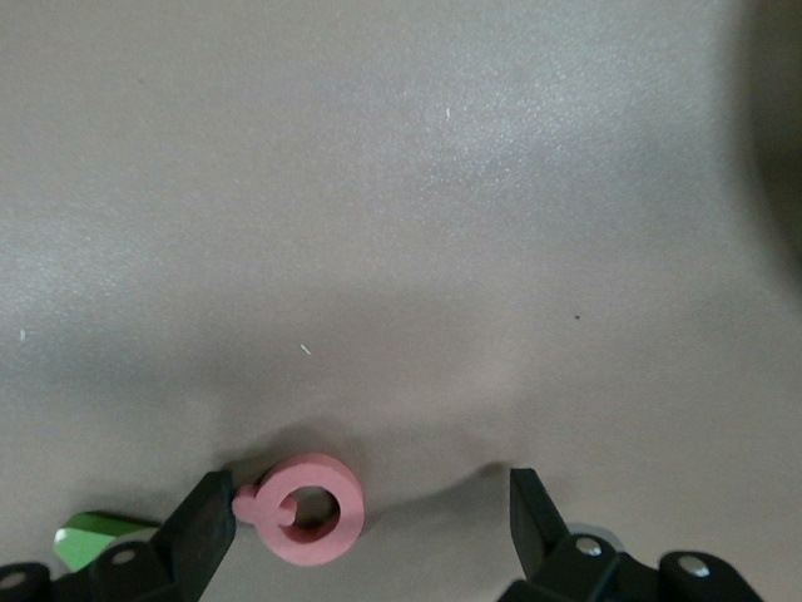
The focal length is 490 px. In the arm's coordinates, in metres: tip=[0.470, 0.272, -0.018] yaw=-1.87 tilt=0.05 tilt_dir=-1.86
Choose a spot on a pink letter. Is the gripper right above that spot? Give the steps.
Pink letter: at (307, 508)
Where the gripper would land: (372, 479)
Gap right in the picture ≈ -0.019 m
Gap up in the picture ≈ -0.002 m
Picture right, in the arm's axes = (cos(yaw), sin(yaw)) = (cos(-1.87), sin(-1.87)) = (-0.295, -0.956)
Picture up, in the arm's axes = (-sin(yaw), cos(yaw)) = (0.956, -0.295)
Move = gap right × picture right + gap up × picture up = -0.019 × (-0.295, -0.956) + (-0.002) × (0.956, -0.295) = (0.004, 0.019) m
Target = tip + move = (0.470, 0.272) + (0.004, 0.019) = (0.474, 0.291) m
Distance to move = √(0.004² + 0.019²) = 0.019 m
Lined up (within 0.02 m)? 0.019 < 0.02, so yes
